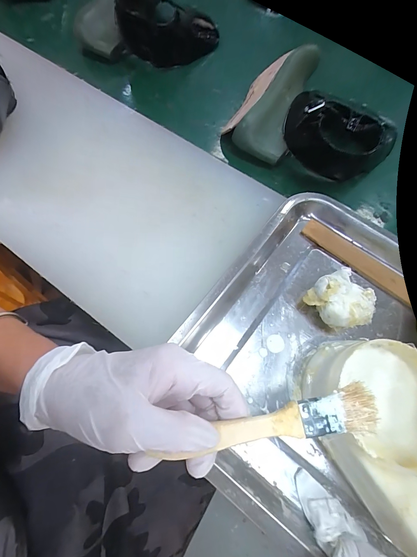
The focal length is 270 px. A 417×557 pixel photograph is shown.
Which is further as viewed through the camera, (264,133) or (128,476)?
(264,133)

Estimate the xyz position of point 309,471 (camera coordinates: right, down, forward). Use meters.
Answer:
(0.081, 0.155, 0.217)

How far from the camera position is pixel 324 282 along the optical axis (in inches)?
9.73

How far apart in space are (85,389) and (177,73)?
534mm

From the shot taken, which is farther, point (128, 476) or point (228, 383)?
point (128, 476)

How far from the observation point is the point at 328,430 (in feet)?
0.555

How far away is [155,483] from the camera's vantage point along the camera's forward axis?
1.027 feet

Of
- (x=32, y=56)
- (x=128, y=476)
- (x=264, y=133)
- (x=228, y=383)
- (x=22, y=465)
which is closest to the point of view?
(x=228, y=383)

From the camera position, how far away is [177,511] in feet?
1.040

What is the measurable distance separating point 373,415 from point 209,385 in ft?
0.343

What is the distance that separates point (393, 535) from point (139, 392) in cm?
21.6

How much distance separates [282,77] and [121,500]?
562 mm

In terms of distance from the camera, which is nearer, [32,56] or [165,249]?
[165,249]

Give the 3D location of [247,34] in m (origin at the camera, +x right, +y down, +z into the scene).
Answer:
(0.065, -0.404, 0.445)

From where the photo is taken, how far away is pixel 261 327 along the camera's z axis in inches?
10.32

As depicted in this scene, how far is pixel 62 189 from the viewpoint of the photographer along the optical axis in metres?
0.333

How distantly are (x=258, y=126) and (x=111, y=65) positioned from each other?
1.038ft

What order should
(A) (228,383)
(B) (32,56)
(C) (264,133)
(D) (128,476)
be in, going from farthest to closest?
(B) (32,56) → (C) (264,133) → (D) (128,476) → (A) (228,383)

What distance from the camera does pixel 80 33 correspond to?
1.729ft

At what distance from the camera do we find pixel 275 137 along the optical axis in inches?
14.86

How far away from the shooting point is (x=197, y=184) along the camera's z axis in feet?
1.085

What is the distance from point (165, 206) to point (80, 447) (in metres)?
0.267

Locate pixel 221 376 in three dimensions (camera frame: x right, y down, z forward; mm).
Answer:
(8, 62, 171)
